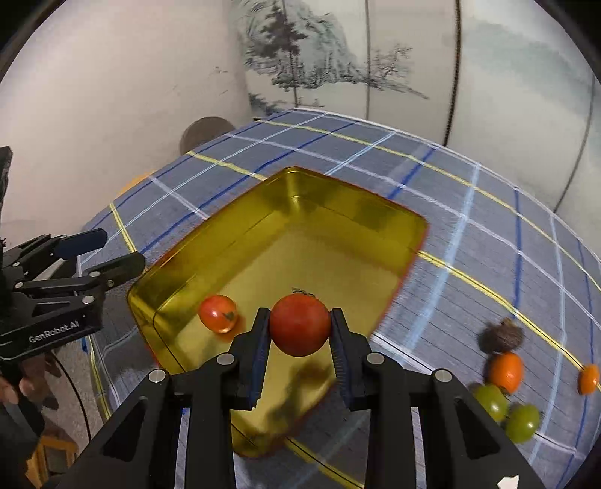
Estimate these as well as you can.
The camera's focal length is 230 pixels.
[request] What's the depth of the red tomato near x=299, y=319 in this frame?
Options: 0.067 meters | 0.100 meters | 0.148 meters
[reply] 0.100 meters
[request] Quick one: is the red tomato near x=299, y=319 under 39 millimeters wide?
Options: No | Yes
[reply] Yes
